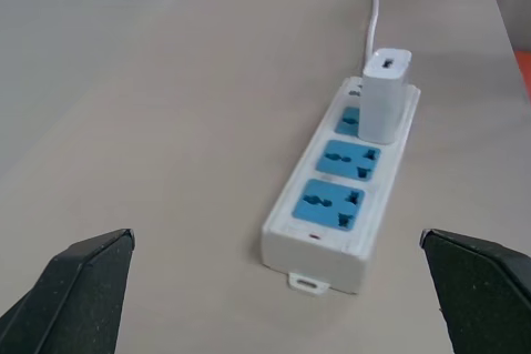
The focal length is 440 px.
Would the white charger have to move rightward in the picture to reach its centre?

No

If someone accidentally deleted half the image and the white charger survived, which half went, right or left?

Left

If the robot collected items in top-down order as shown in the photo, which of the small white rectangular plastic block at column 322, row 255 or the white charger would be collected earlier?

The white charger

